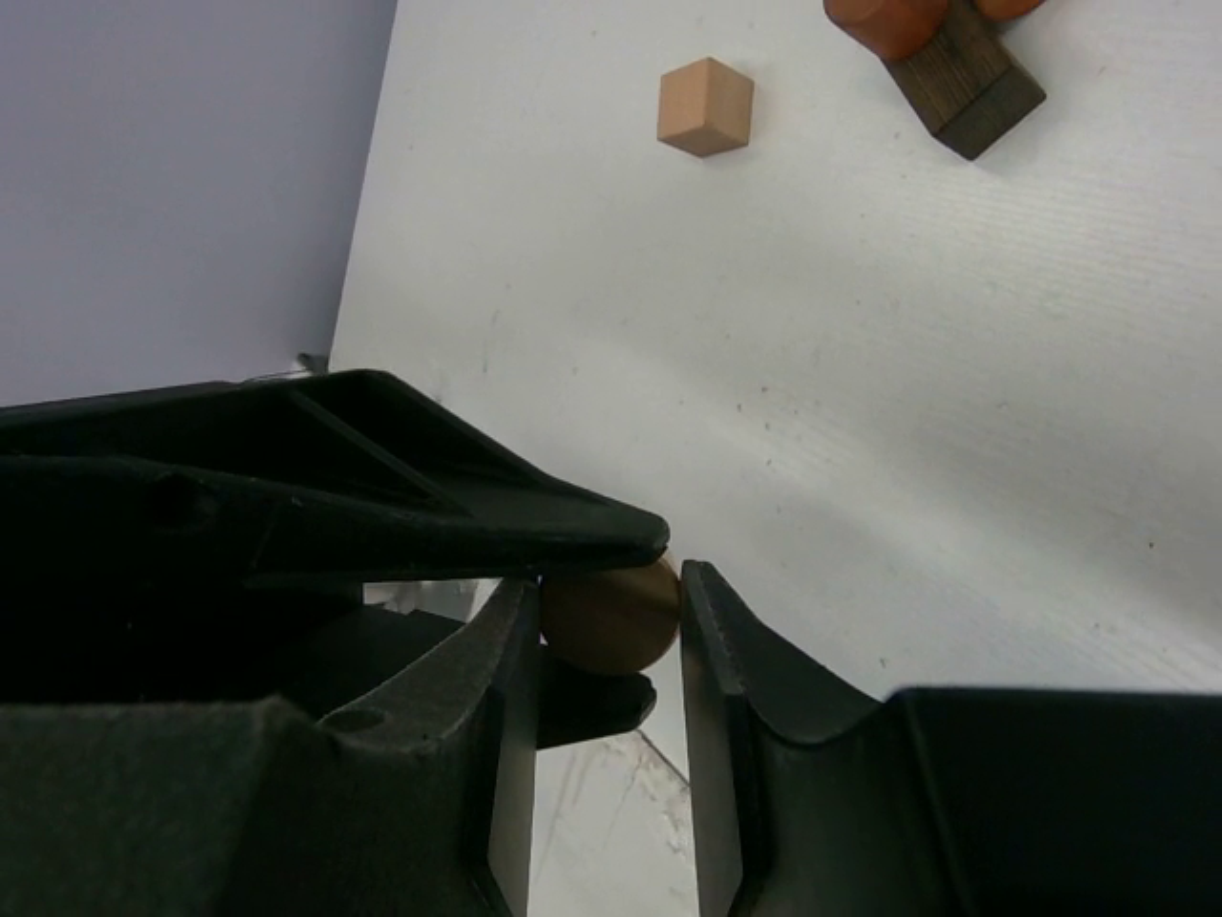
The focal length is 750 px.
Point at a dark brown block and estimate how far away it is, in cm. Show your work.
Pixel: (969, 90)
Edges: (931, 42), (1005, 132)
Size in pixels = √((1005 - 931)² + (132 - 42)²) = 117 px
Real size ≈ 3.8 cm
Depth = focal length · real size / size in pixels = 750 · 3.8 / 117 = 24.4 cm
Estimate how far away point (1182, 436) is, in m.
0.214
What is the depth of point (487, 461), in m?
0.143
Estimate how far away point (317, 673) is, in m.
0.134
